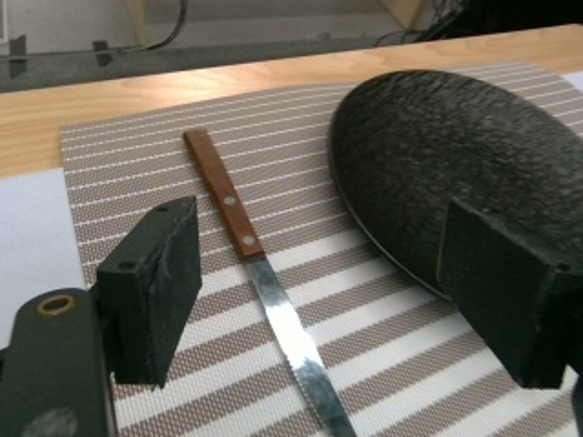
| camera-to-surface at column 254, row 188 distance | 24.9 cm |
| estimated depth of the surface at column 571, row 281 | 7.2 cm |
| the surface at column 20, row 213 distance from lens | 20.9 cm |
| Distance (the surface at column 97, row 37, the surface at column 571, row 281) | 158.8 cm |
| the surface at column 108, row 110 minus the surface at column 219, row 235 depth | 6.6 cm |
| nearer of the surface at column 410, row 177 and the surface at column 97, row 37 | The surface at column 410, row 177 |
